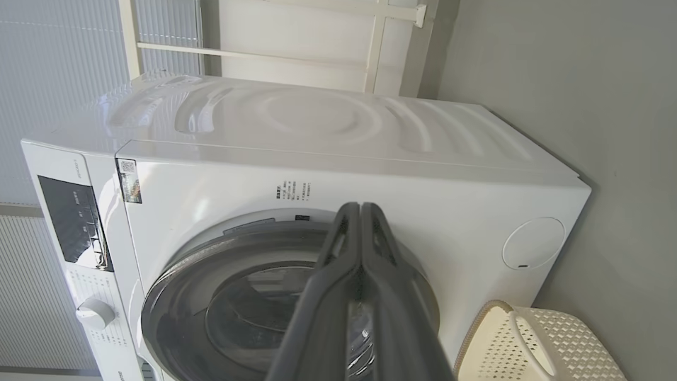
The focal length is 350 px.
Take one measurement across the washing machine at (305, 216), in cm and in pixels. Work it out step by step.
Physical size ~ 79.6 cm
Opposite edges: (64, 272), (554, 159)
Size in the image = sqrt((554 - 64)**2 + (272 - 159)**2) = 503 px
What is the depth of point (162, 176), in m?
0.432
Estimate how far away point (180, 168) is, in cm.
42.8
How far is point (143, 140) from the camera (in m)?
0.458
